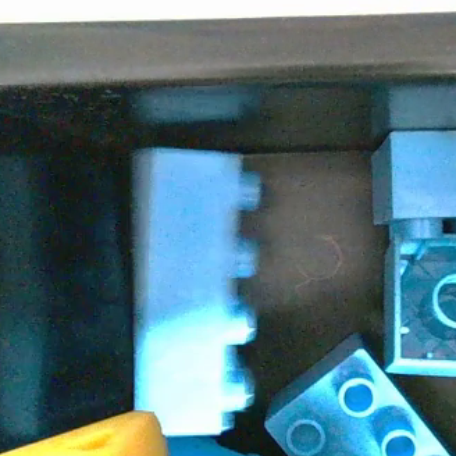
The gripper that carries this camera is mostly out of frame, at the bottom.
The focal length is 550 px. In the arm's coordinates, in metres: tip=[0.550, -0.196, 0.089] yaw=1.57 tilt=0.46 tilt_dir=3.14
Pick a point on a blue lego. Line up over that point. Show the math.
Blue lego: pixel (346, 426)
Spot straight below the gripper: (313, 380)
Error right in the image ~ 0.008 m
Error up in the image ~ -0.011 m
Image right, in the arm's axes = (cos(yaw), sin(yaw)) = (cos(1.57), sin(1.57)) = (0.001, 1.000)
Image up, in the arm's axes = (-sin(yaw), cos(yaw)) = (-1.000, 0.001)
Move = error right * image right + error up * image up = 0.008 * (0.001, 1.000) + (-0.011) * (-1.000, 0.001) = (0.011, 0.008) m
Target = tip + move = (0.550, -0.196) + (0.011, 0.008) = (0.561, -0.188) m
Distance to move = sqrt(0.011**2 + 0.008**2) = 0.014 m
Already lined up (within 0.02 m)? 0.014 < 0.02, so yes
